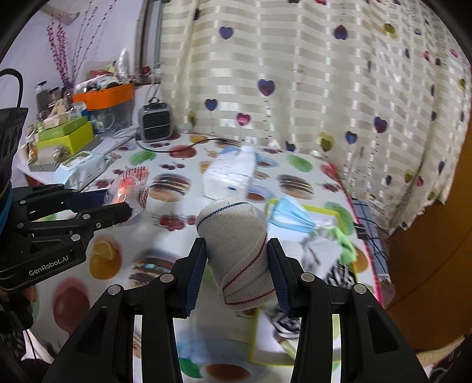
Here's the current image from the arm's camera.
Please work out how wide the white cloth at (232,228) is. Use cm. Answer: 3.9cm
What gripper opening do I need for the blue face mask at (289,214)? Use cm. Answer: 4.8cm
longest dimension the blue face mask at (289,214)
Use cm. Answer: 8.1cm
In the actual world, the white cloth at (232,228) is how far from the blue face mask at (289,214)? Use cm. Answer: 22.1cm
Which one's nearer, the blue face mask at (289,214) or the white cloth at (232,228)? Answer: the white cloth
